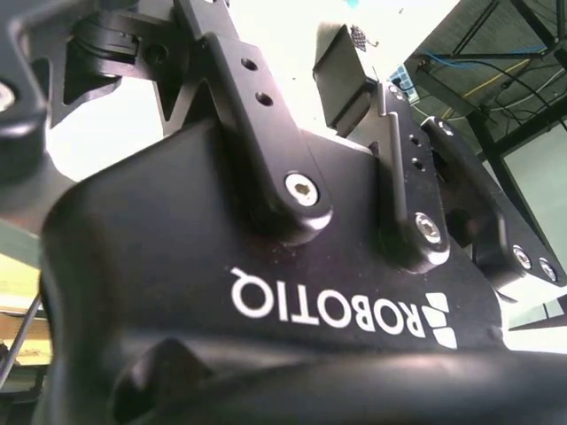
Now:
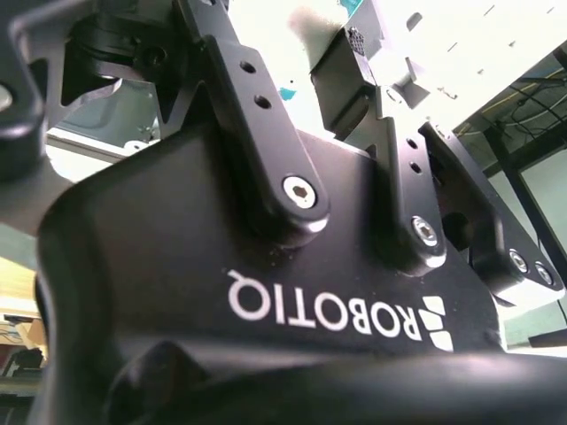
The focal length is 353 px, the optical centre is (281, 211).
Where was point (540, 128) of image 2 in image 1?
[526, 111]
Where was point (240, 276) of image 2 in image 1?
moved
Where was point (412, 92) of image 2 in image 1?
hidden
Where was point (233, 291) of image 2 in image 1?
moved
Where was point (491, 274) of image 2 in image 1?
on the gripper
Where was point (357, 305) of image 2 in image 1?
moved
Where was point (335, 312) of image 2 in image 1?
moved
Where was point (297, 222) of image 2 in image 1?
moved
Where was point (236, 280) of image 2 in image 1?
moved
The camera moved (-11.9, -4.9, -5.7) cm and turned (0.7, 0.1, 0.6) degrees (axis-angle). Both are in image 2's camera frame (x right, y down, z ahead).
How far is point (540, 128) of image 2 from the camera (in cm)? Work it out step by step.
Same point in image 1: (526, 111)
Lens distortion: small
Without the rotation = (526, 111) rotated by (-0.7, -0.1, -0.6) degrees = (523, 113)
Shift in x = 523 - 540 = -17 px
Pixels from centre = 523 - 281 = 242 px
Depth = (focal length * move right - pixels from centre * move ahead) / shift = (353 * (-11.9) - 242 * (-5.7)) / (-17) = (-4200.7 - (-1379.4)) / (-17) = -2821.3 / (-17) = 166.0 cm
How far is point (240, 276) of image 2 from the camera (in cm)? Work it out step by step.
Same point in image 1: it moved, so can't triangulate
Estimated depth ~ 6.7 cm
